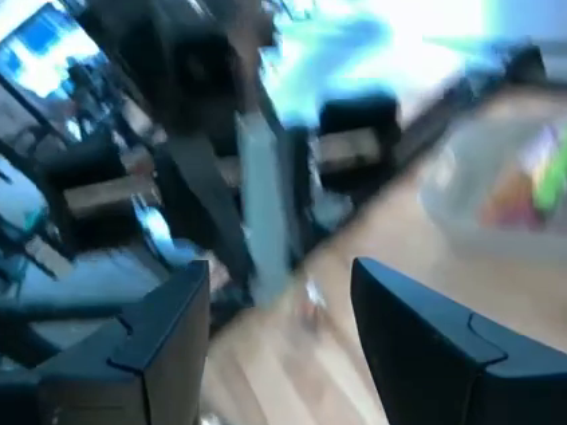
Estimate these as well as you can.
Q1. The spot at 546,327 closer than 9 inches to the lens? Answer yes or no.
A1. No

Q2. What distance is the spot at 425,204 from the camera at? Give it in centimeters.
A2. Approx. 48.5 centimeters

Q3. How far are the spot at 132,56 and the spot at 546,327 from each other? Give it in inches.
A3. Approx. 15.8 inches

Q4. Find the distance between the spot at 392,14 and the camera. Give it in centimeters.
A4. Approx. 342.5 centimeters

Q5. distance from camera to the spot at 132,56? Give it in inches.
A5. Approx. 9.8 inches

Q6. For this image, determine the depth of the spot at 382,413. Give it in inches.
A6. Approx. 16.7 inches

